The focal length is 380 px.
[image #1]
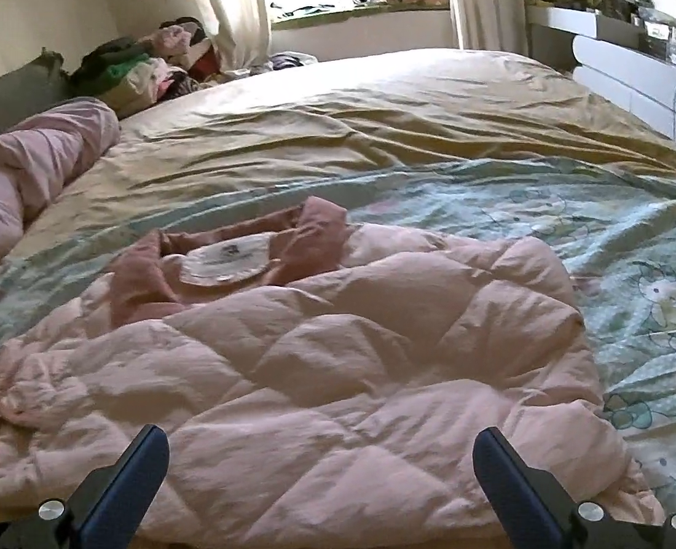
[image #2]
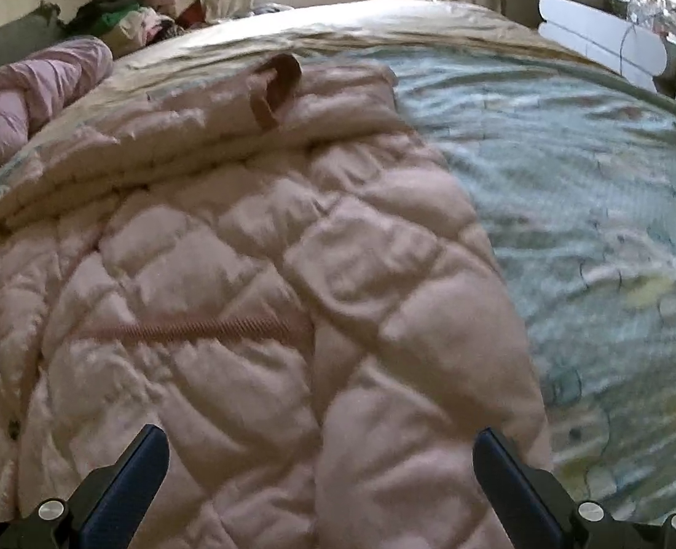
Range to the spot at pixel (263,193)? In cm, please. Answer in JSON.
{"answer_cm": 24.7}
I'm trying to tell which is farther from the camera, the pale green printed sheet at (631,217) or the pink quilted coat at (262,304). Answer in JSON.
{"answer": "pale green printed sheet"}
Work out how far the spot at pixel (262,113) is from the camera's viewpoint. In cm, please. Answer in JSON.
{"answer_cm": 27.3}
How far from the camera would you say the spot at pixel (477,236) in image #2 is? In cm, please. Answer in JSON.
{"answer_cm": 18.3}
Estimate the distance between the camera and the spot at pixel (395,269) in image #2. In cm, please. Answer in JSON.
{"answer_cm": 16.9}
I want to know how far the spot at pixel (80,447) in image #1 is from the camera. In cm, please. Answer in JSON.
{"answer_cm": 17.5}
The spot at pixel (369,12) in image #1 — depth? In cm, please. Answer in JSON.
{"answer_cm": 215.5}
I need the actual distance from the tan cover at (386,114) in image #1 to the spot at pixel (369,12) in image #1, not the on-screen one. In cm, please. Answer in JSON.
{"answer_cm": 216.2}
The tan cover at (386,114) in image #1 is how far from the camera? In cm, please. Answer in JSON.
{"answer_cm": 64.6}
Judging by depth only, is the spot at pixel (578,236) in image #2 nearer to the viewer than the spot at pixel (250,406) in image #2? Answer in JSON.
{"answer": false}
